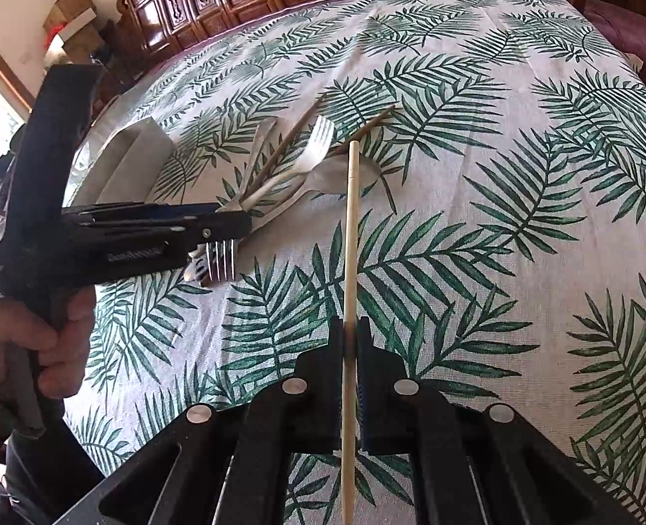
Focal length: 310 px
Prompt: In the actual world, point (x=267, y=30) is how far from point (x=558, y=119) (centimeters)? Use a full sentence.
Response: Point (x=267, y=30) and point (x=558, y=119) are 56.7 cm apart.

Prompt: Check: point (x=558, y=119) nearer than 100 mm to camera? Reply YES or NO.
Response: NO

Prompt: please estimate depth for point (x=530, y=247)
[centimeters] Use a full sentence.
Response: Seen from the camera, point (x=530, y=247) lies at a depth of 14.1 cm.

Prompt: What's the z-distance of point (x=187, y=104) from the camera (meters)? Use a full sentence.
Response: In this image, the depth of point (x=187, y=104) is roughly 0.412 m.

